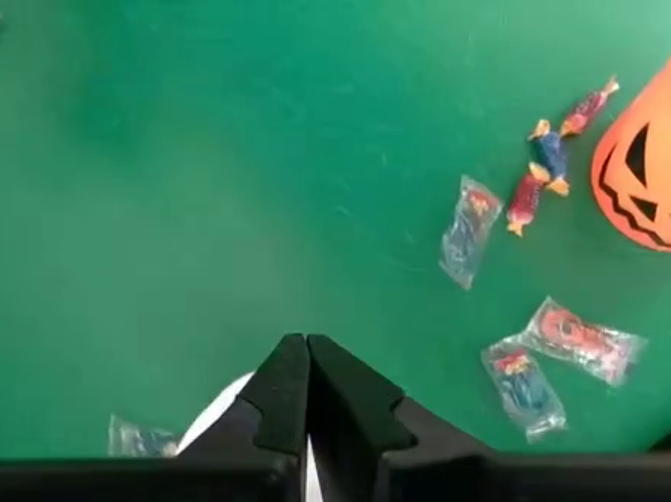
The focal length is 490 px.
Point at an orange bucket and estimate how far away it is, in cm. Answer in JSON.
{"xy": [667, 152], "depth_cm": 26.3}
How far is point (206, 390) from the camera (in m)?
0.37
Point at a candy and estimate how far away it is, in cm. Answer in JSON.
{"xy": [479, 205], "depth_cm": 36.6}
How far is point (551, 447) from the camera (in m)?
0.34
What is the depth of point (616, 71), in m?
0.37
